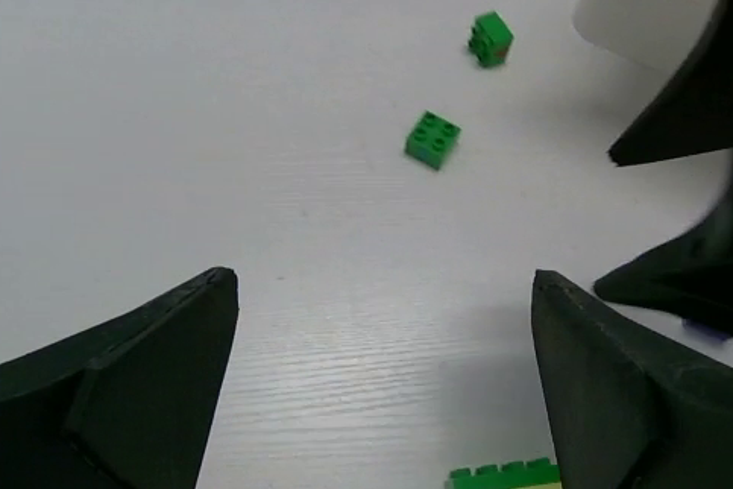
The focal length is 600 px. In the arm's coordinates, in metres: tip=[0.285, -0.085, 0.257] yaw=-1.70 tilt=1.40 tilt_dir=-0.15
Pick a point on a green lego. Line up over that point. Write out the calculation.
Green lego: at (433, 140)
Where the gripper would land: (343, 438)
Offset right in the picture ≈ 0.055 m
Offset up in the picture ≈ 0.210 m
Picture right, in the arm's axes = (cos(yaw), sin(yaw)) = (cos(-1.70), sin(-1.70)) = (-0.129, -0.992)
Picture up, in the arm's axes = (-sin(yaw), cos(yaw)) = (0.992, -0.129)
Move = offset right * picture right + offset up * picture up = 0.055 * (-0.129, -0.992) + 0.210 * (0.992, -0.129) = (0.201, -0.082) m
Goal = tip + move = (0.285, -0.085) + (0.201, -0.082) = (0.486, -0.167) m
Length of the move = sqrt(0.201^2 + (-0.082)^2) = 0.217 m
Already lined up (within 0.02 m)? 0.217 >= 0.02, so no
